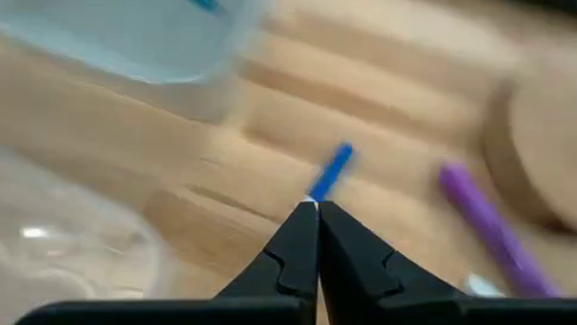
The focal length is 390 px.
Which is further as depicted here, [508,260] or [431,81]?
[431,81]

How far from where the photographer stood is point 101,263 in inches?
9.70

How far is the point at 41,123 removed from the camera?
266 millimetres

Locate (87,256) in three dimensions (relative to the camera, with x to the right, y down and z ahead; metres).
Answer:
(-0.129, 0.060, 0.247)

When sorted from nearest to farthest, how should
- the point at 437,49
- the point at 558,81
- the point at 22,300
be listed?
the point at 22,300
the point at 558,81
the point at 437,49

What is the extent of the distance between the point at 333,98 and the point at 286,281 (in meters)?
0.233

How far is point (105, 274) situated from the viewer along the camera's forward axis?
0.804ft

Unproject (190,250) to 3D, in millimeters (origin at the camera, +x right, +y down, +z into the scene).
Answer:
(-64, 57, 252)

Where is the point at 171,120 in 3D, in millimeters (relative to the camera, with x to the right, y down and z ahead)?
(-83, -30, 272)

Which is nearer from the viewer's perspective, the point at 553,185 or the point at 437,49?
the point at 553,185

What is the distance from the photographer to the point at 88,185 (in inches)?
10.15

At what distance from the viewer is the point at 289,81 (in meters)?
0.285

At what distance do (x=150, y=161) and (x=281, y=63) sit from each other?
0.387 ft

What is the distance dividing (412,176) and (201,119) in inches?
6.04

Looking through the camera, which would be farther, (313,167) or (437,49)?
(437,49)

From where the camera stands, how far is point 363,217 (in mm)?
264

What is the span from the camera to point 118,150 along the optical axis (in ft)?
0.868

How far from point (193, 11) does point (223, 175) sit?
131mm

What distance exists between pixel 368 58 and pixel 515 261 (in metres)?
0.172

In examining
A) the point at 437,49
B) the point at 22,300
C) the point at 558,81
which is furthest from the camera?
the point at 437,49

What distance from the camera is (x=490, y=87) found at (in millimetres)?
293

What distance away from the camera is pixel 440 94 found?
0.289 m
